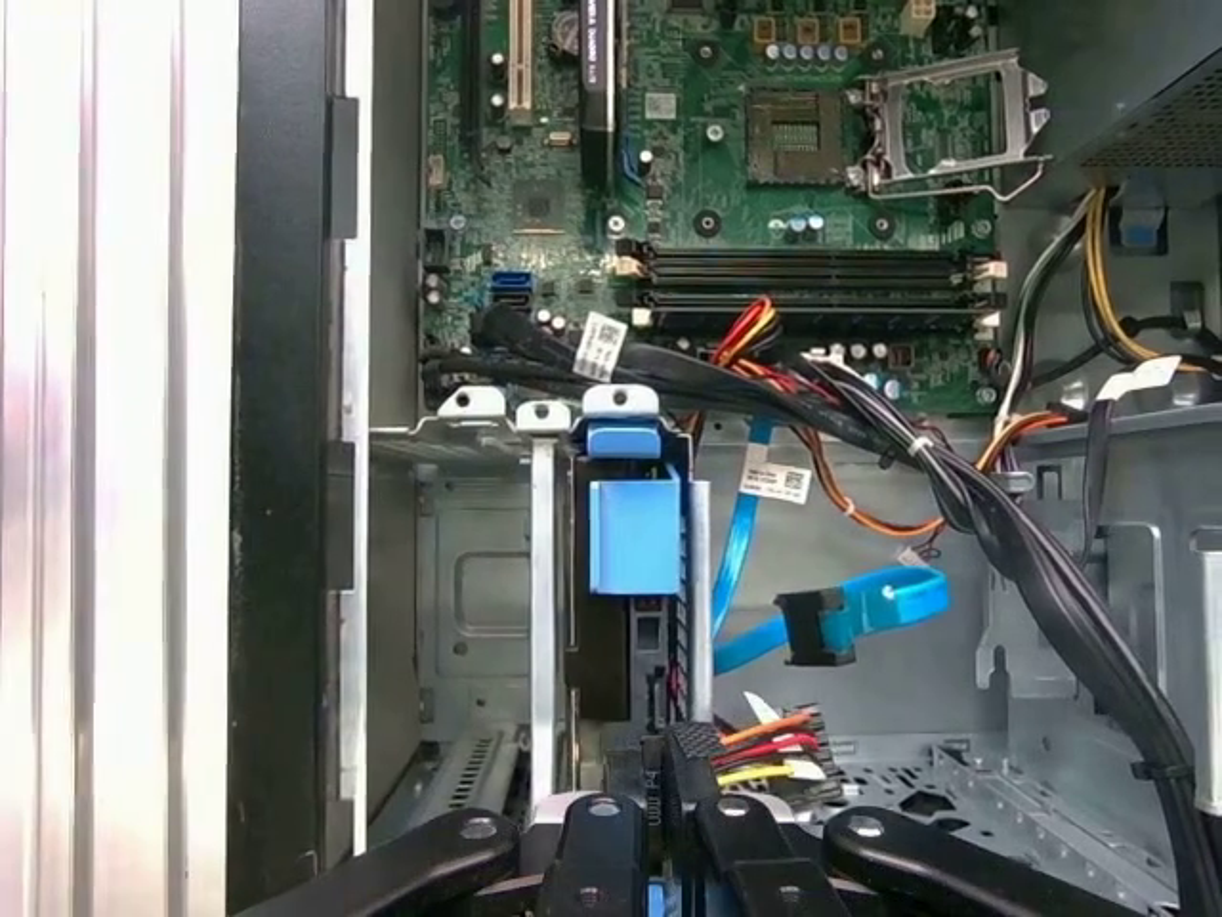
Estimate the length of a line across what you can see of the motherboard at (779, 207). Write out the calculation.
Physical span ~ 24.2 cm
Opposite edges: (426, 207), (993, 207)
Span in pixels = 993 - 426 = 567 px
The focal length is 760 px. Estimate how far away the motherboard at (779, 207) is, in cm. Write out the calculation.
Depth = focal length * physical span / span in pixels = 760 * 24.2 / 567 = 32.4 cm
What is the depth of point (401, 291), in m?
0.282
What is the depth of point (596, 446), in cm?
17.2
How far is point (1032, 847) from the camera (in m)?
0.242
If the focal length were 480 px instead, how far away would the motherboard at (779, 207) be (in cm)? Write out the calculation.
Depth = focal length * physical span / span in pixels = 480 * 24.2 / 567 = 20.5 cm
